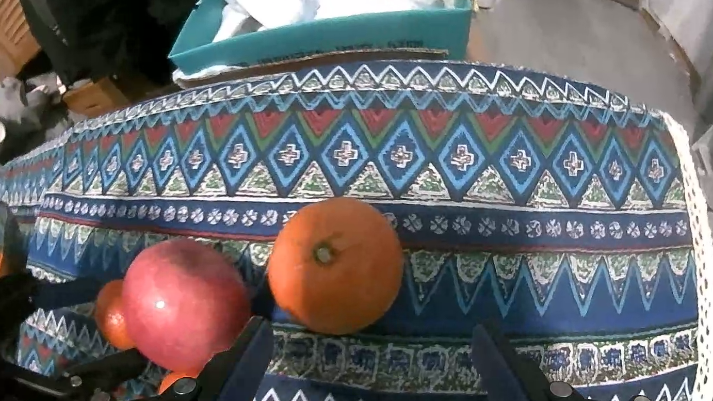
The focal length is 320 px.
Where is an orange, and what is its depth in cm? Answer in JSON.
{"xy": [334, 267], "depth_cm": 12.5}
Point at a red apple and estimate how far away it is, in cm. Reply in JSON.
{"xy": [185, 300], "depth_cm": 11.6}
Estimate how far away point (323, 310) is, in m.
0.129
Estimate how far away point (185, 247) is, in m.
0.137
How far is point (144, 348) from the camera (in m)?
0.119
